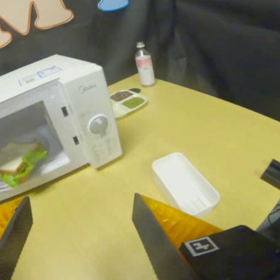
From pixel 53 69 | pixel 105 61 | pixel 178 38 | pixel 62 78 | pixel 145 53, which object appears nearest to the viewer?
pixel 62 78

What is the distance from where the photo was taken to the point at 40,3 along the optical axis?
1.504 feet

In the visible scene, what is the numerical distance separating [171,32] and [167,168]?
869 millimetres

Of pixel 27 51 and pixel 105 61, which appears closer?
pixel 27 51

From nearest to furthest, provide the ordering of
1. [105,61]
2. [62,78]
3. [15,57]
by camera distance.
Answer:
[62,78], [15,57], [105,61]

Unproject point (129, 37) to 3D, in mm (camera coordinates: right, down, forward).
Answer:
(-18, -501, 769)

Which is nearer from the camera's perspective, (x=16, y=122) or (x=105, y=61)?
(x=16, y=122)

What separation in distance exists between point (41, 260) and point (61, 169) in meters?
0.25

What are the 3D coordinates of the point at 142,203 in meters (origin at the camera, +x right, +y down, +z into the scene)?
(0.004, 0.051, 0.137)

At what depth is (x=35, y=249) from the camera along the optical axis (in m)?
0.29

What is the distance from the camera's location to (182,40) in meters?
0.97

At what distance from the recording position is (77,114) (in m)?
0.35

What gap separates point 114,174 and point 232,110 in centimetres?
42.6

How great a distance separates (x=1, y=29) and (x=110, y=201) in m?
0.67

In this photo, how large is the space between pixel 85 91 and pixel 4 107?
0.15 meters

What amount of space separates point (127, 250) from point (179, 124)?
401 millimetres

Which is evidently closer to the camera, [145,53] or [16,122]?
[16,122]

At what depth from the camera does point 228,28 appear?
75.2 centimetres

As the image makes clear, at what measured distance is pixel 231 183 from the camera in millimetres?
385

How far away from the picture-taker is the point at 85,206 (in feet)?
1.25

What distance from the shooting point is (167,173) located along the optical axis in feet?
1.33

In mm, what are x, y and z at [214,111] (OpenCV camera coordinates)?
(239, -90, 593)

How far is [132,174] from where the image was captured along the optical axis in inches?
17.54
